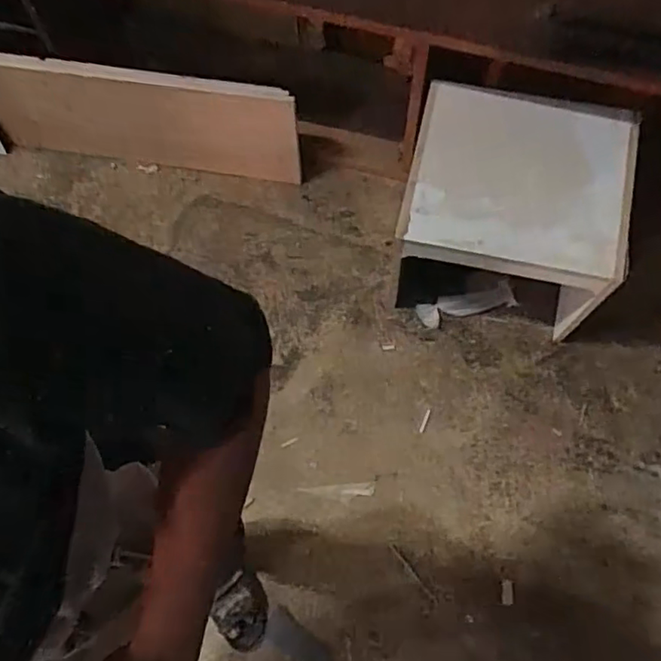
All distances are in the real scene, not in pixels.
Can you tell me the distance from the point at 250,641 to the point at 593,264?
3.343 feet

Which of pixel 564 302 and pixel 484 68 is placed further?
pixel 564 302

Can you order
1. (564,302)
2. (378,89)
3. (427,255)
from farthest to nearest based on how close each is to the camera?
(378,89) > (564,302) > (427,255)

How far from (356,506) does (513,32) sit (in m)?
1.016

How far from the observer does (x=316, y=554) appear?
4.203 ft

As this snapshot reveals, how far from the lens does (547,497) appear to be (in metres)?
1.305

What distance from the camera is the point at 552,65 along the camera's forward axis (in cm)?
119.5

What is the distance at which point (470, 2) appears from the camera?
3.714 feet

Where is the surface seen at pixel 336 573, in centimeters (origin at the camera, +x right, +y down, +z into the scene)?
(1.3, 52.2, 126.4)

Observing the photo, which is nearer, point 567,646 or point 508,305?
point 567,646

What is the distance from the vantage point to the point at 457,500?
131.1 cm

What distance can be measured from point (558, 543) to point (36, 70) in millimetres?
1576

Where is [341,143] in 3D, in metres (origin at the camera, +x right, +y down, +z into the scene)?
(0.028, -0.497, 1.599)

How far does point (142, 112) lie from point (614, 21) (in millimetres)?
1028

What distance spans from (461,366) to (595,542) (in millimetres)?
478

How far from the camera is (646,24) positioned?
109.7 cm

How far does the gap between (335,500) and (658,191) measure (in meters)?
1.063

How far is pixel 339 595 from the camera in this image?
4.095ft

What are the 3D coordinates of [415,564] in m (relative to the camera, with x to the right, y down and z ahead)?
(0.183, 0.501, 1.265)

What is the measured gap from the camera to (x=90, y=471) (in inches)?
17.27

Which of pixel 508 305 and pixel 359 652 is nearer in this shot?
pixel 359 652

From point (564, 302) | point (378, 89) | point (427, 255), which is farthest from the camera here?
point (378, 89)

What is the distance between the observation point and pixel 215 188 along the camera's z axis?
5.202 feet
